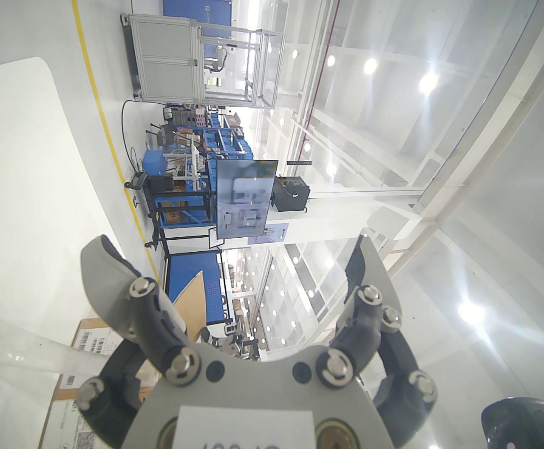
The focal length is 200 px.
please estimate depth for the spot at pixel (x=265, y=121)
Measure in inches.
237 in
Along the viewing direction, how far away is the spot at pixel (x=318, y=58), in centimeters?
418 cm
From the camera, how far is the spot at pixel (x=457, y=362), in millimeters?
3342 mm
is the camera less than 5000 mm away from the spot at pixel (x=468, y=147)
yes
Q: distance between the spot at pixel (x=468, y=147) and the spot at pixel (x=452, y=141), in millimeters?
247 mm
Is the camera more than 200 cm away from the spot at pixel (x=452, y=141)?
yes
